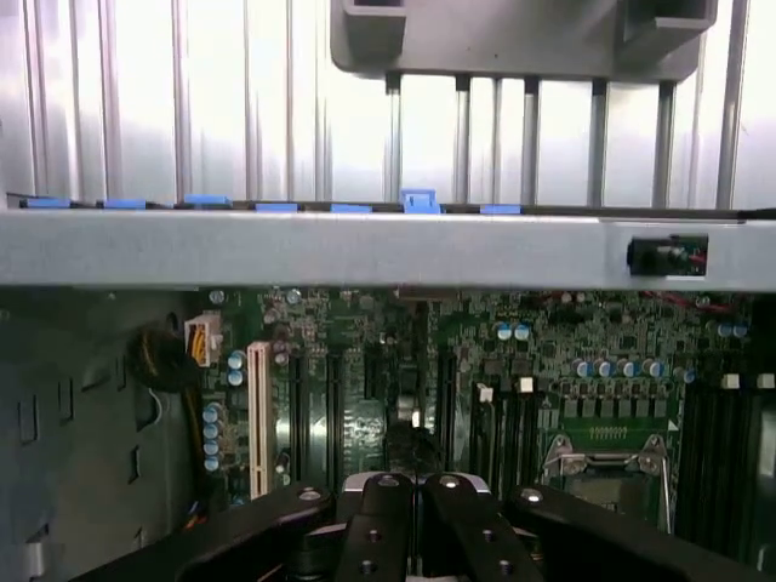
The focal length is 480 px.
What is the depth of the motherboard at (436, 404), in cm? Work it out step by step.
True size ≈ 27.3 cm
Opposite edges: (203, 398), (683, 411)
Apparent size = √((683 − 203)² + (411 − 398)²) = 480 px
Depth = focal length × true size ÷ apparent size = 480 × 27.3 ÷ 480 = 27.3 cm
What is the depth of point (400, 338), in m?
0.263
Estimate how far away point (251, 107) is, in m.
0.267
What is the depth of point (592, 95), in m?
0.274
